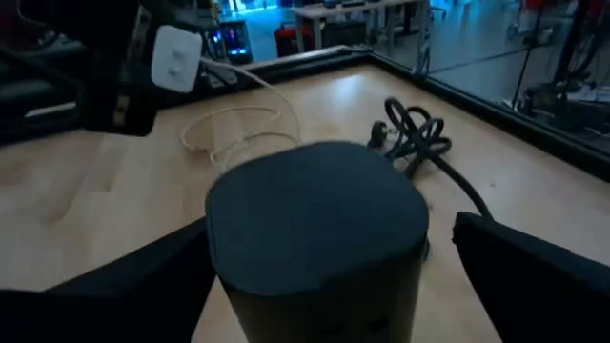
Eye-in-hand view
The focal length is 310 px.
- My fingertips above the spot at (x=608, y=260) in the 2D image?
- Yes.
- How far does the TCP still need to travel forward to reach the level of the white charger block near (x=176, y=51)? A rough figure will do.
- Still 12 cm.
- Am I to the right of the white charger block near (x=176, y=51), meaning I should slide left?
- yes
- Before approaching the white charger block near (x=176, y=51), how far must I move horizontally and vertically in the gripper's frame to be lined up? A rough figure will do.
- You'd move 10 cm to the left and 6 cm up.
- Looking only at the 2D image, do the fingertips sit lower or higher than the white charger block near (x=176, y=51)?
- The fingertips are lower in the 2D image.
